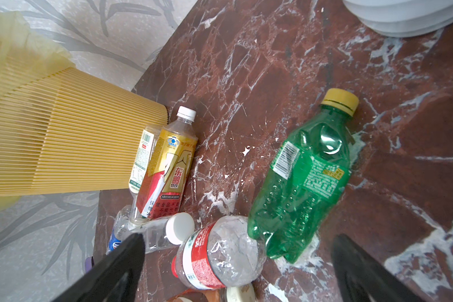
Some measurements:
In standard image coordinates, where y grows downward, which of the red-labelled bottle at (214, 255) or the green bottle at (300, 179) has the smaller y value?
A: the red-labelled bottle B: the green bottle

B

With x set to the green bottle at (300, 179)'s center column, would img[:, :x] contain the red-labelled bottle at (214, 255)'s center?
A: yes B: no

A

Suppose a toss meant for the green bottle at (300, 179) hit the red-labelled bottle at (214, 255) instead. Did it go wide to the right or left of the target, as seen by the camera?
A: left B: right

A

